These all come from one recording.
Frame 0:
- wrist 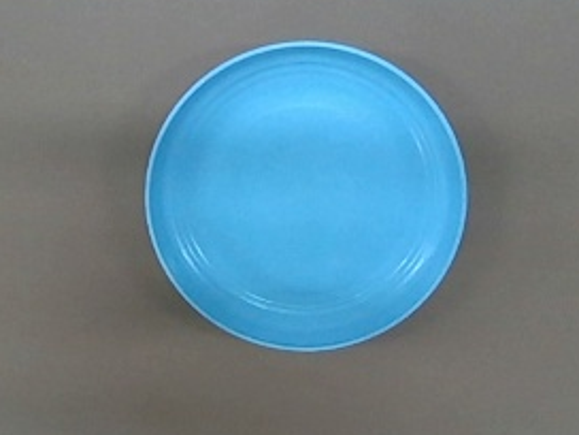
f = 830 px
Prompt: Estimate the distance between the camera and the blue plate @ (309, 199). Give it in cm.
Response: 53.1 centimetres

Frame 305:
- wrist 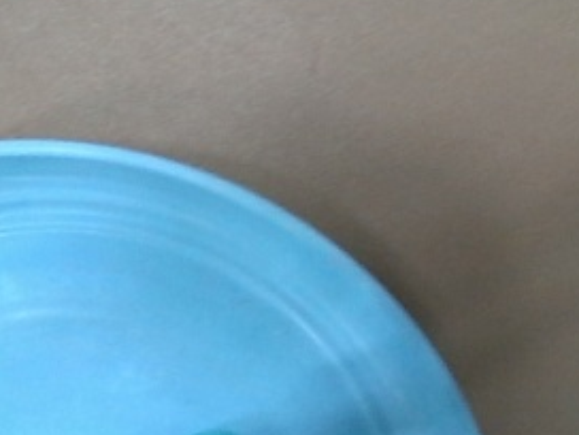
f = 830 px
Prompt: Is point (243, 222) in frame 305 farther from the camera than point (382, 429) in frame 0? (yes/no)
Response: no

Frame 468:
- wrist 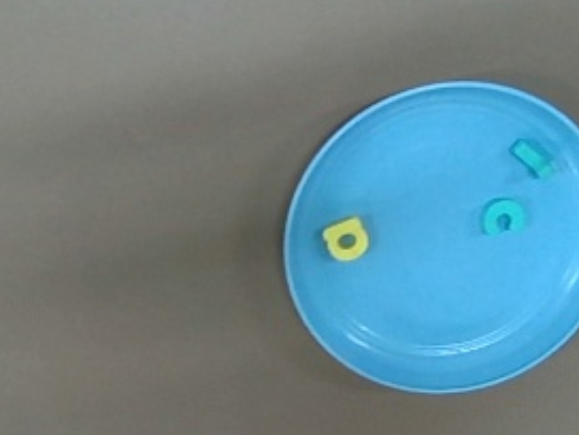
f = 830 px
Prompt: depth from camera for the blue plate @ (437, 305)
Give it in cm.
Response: 53.1 centimetres

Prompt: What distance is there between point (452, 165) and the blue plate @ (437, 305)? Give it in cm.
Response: 9.2 centimetres

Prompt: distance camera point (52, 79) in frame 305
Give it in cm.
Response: 18.6 centimetres

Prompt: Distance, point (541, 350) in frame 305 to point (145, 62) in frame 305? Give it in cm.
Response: 11.4 centimetres

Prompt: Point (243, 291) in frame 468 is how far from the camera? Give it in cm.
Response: 52.7 centimetres

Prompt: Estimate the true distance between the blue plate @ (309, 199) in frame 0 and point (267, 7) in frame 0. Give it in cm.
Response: 12.1 centimetres

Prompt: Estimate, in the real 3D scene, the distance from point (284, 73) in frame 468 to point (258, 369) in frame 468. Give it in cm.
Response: 19.5 centimetres

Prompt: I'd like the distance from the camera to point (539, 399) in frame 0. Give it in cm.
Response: 58.0 centimetres

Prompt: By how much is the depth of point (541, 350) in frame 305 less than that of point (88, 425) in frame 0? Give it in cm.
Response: 38.8 centimetres

